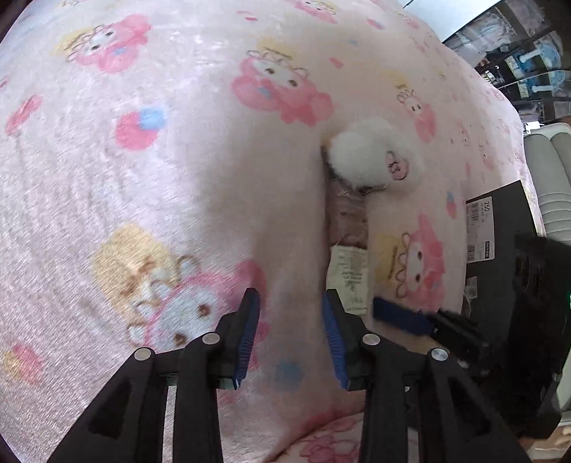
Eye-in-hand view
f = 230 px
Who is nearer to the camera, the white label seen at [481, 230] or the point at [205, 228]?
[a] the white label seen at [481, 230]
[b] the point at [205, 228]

[b] the point at [205, 228]

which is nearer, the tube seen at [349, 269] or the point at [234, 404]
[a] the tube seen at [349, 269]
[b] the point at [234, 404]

[b] the point at [234, 404]

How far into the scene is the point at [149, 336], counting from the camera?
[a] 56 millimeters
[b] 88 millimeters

[b] 88 millimeters

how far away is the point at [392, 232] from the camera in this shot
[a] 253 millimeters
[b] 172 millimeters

[b] 172 millimeters

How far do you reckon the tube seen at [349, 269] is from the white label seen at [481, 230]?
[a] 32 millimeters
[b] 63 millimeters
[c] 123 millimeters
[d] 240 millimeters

[d] 240 millimeters

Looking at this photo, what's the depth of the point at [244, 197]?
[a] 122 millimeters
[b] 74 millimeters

[a] 122 millimeters

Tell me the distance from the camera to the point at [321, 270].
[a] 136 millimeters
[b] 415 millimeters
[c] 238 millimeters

[a] 136 millimeters

